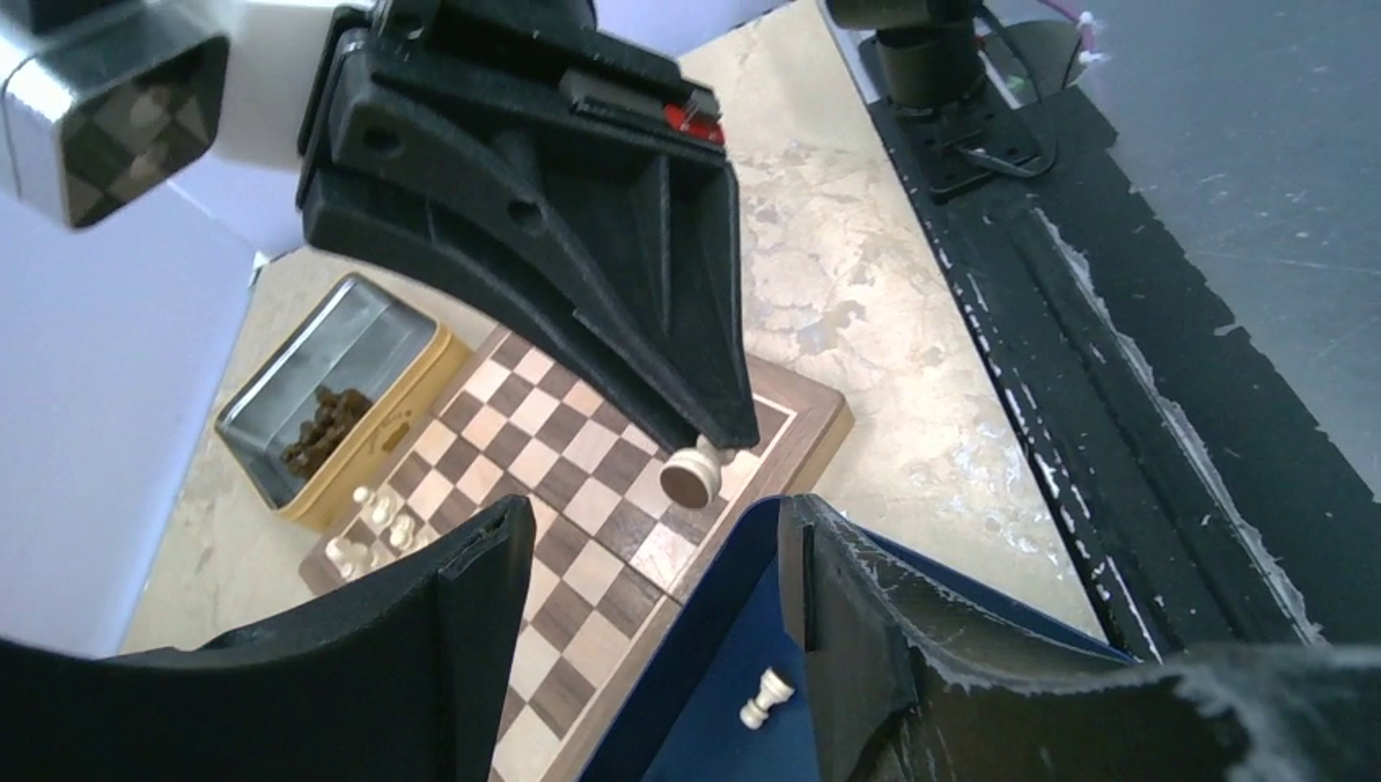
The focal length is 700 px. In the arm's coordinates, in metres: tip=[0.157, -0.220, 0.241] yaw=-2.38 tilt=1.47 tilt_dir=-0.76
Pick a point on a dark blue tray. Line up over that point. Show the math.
Dark blue tray: pixel (678, 740)
Spot straight below the gripper: (901, 718)
Offset right in the picture ≈ -0.109 m
Offset up in the picture ≈ -0.003 m
Picture right, in the arm's axes = (cos(yaw), sin(yaw)) = (cos(-2.38), sin(-2.38)) = (-0.724, -0.690)
Picture up, in the arm's axes = (-sin(yaw), cos(yaw)) = (0.690, -0.724)
Move = offset right × picture right + offset up × picture up = -0.109 × (-0.724, -0.690) + (-0.003) × (0.690, -0.724) = (0.077, 0.077) m
Target = tip + move = (0.157, -0.220) + (0.077, 0.077) = (0.234, -0.143) m
Length of the move = √(0.077² + 0.077²) = 0.109 m
Lined up already (within 0.02 m)? 0.109 ≥ 0.02, so no
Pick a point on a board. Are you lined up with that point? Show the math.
Board: pixel (520, 435)
Spot straight below the gripper: (901, 718)
Offset right in the picture ≈ -0.215 m
Offset up in the picture ≈ 0.189 m
Picture right, in the arm's axes = (cos(yaw), sin(yaw)) = (cos(-2.38), sin(-2.38)) = (-0.724, -0.690)
Picture up, in the arm's axes = (-sin(yaw), cos(yaw)) = (0.690, -0.724)
Move = offset right × picture right + offset up × picture up = -0.215 × (-0.724, -0.690) + 0.189 × (0.690, -0.724) = (0.286, 0.012) m
Target = tip + move = (0.157, -0.220) + (0.286, 0.012) = (0.443, -0.208) m
Length of the move = √(0.286² + 0.012²) = 0.286 m
Lined up (within 0.02 m)? 0.286 ≥ 0.02, so no
